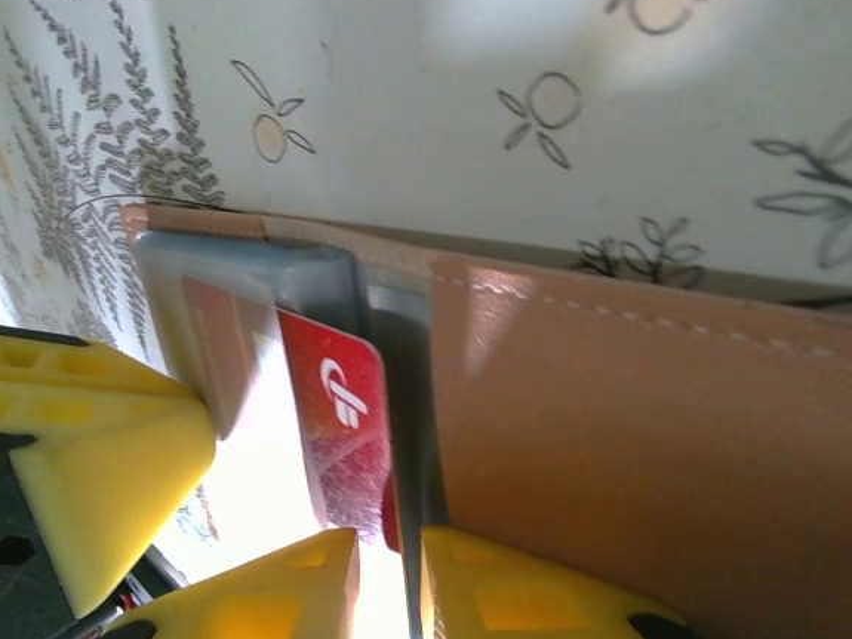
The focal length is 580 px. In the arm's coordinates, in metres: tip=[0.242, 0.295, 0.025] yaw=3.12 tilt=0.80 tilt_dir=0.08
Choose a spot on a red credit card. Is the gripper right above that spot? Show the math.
Red credit card: pixel (337, 369)
Where the gripper would land: (389, 553)
Offset right in the image: about -0.011 m
Offset up in the image: about 0.031 m
Image right, in the arm's axes = (cos(yaw), sin(yaw)) = (cos(3.12), sin(3.12)) = (-1.000, 0.022)
Image up, in the arm's axes = (-sin(yaw), cos(yaw)) = (-0.022, -1.000)
Move = offset right * image right + offset up * image up = -0.011 * (-1.000, 0.022) + 0.031 * (-0.022, -1.000) = (0.010, -0.031) m
Goal = tip + move = (0.242, 0.295) + (0.010, -0.031) = (0.252, 0.264) m
Distance to move = sqrt(0.010^2 + (-0.031)^2) = 0.033 m
Lined up (within 0.02 m)? 0.033 >= 0.02, so no
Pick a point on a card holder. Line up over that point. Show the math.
Card holder: pixel (642, 436)
Where the gripper would land: (389, 553)
Offset right in the image: about 0.030 m
Offset up in the image: about 0.037 m
Image right, in the arm's axes = (cos(yaw), sin(yaw)) = (cos(3.12), sin(3.12)) = (-1.000, 0.022)
Image up, in the arm's axes = (-sin(yaw), cos(yaw)) = (-0.022, -1.000)
Move = offset right * image right + offset up * image up = 0.030 * (-1.000, 0.022) + 0.037 * (-0.022, -1.000) = (-0.031, -0.036) m
Goal = tip + move = (0.242, 0.295) + (-0.031, -0.036) = (0.211, 0.259) m
Distance to move = sqrt((-0.031)^2 + (-0.036)^2) = 0.048 m
Lined up before the move (within 0.02 m)? 0.048 >= 0.02, so no
